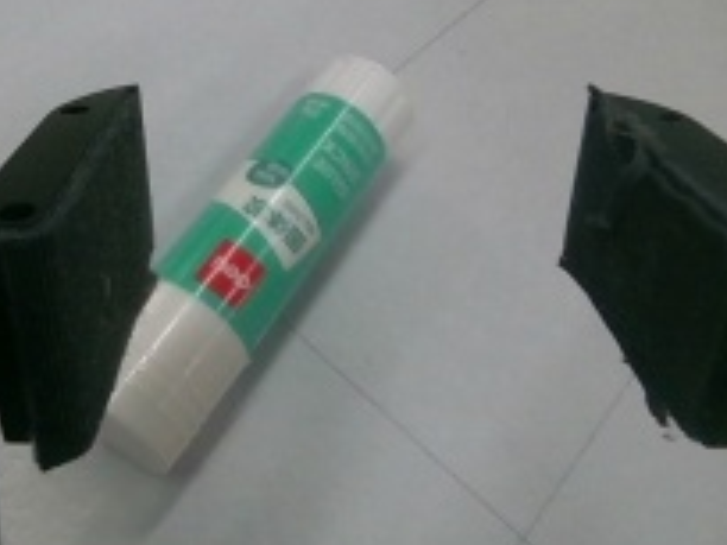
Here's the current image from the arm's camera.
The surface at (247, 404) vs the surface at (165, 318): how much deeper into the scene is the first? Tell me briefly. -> 2.1 centimeters.
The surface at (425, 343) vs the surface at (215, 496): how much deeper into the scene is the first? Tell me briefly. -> 2.3 centimeters.
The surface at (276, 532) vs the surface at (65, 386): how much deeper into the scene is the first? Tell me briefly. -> 6.5 centimeters.
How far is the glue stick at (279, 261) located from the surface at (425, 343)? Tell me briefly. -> About 4.1 centimeters, straight-line.
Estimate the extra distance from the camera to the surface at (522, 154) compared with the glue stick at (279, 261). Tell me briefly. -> by 5.3 centimeters
